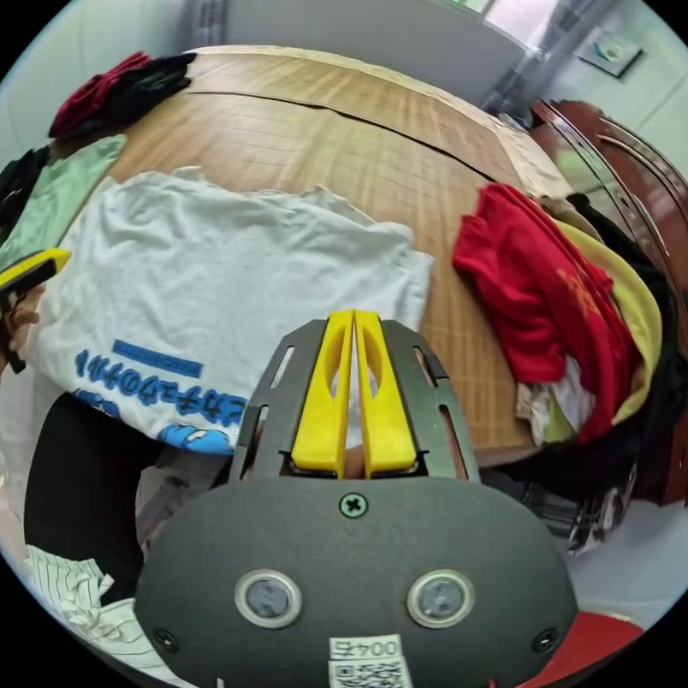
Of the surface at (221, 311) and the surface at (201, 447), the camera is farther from the surface at (221, 311).
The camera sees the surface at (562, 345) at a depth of 0.396 m.
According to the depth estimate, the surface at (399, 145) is 0.620 m from the camera.
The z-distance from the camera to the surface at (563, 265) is 0.350 m.
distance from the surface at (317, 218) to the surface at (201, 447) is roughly 0.440 m
